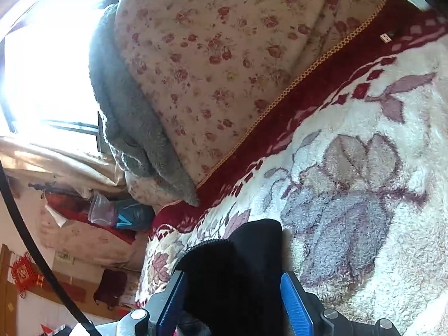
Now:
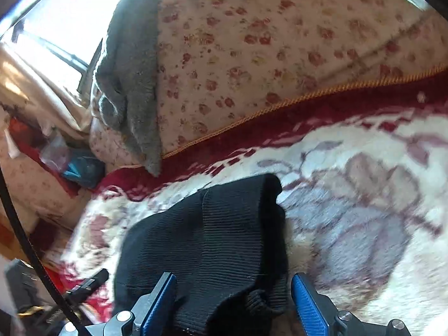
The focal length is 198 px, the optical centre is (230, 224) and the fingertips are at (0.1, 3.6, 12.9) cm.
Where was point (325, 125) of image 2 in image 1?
[309, 115]
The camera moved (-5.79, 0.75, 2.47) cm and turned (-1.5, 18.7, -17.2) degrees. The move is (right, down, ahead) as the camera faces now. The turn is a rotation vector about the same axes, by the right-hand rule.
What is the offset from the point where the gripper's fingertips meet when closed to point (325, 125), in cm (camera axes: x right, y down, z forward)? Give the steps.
In image 1: (309, 115)
Lens distortion: large, but it has little effect on this depth
Without the rotation = (309, 115) rotated by (1.5, -18.7, 17.2) degrees = (268, 136)
Disparity in x = 268 − 325 = -57 px
Pixels from centre = 268 − 230 = 38 px
Depth = (focal length × move right − pixels from centre × move ahead) ÷ disparity = (198 × (-5.79) − 38 × 2.47) ÷ (-57) = (-1146.42 − 93.86) ÷ (-57) = -1240.28 ÷ (-57) = 21.8 cm
Right of the camera ≈ 12.8 cm
Down from the camera ≈ -13.2 cm
From the fingertips = (right, down, depth) − fingertips = (12.8, -13.2, 21.8) − (0.1, 3.6, 12.9) = (12.7, -16.8, 8.9) cm
Would closing now pinch that exact spot? no
